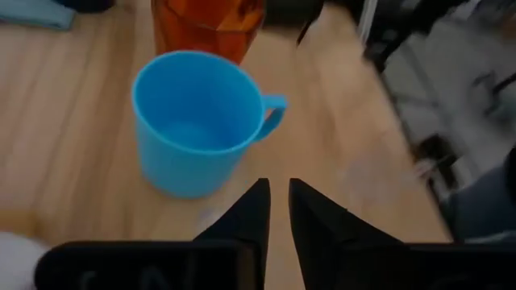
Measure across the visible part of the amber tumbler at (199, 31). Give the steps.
Actual span ≈ 8.2 cm
Edges: (155, 31), (256, 31)
Span in pixels = 256 - 155 = 101 px
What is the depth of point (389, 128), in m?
0.463
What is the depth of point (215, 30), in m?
0.187
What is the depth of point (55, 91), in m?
0.282
